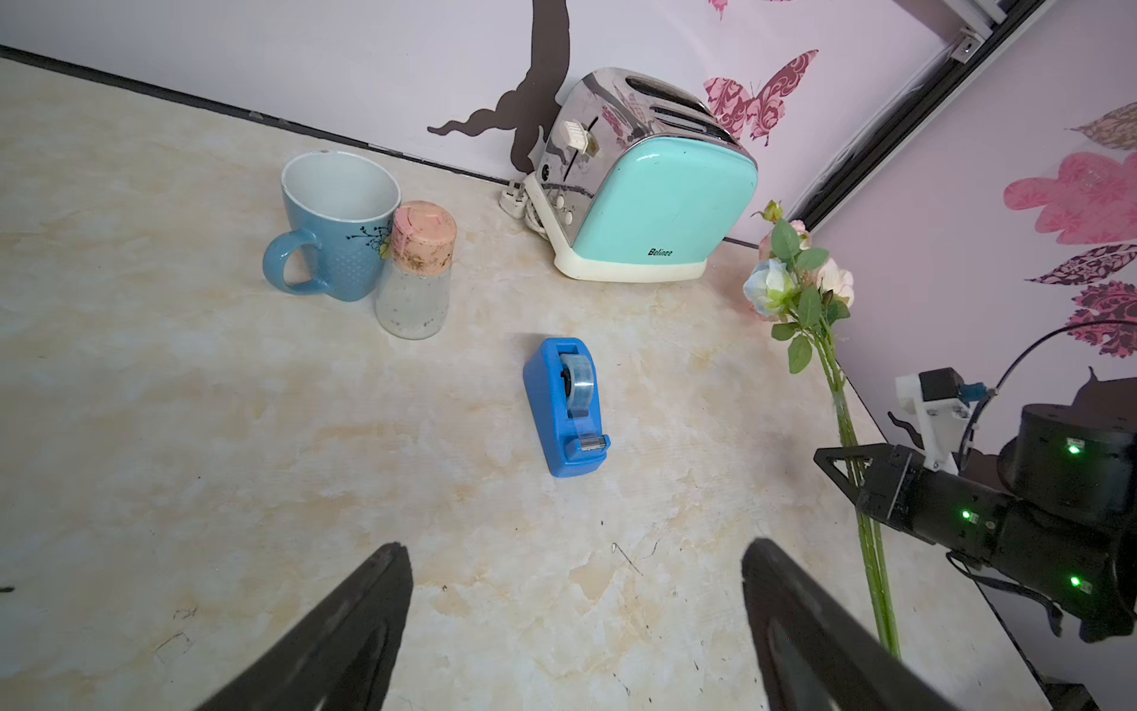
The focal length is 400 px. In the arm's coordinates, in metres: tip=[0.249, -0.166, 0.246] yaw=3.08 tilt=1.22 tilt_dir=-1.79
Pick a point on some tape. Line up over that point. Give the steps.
Tape: at (578, 374)
Where the gripper would land: (430, 659)
Offset right in the picture ≈ 0.077 m
Offset up in the picture ≈ 0.194 m
Picture right, in the arm's axes = (cos(yaw), sin(yaw)) = (cos(3.08), sin(3.08)) = (-0.998, 0.062)
Picture up, in the arm's axes = (-sin(yaw), cos(yaw)) = (-0.062, -0.998)
Move = offset right * picture right + offset up * picture up = 0.077 * (-0.998, 0.062) + 0.194 * (-0.062, -0.998) = (-0.089, -0.189) m
Goal = tip + move = (0.249, -0.166) + (-0.089, -0.189) = (0.160, -0.355) m
Distance to move = sqrt((-0.089)^2 + (-0.189)^2) = 0.209 m
Already lined up (within 0.02 m)? 0.209 >= 0.02, so no
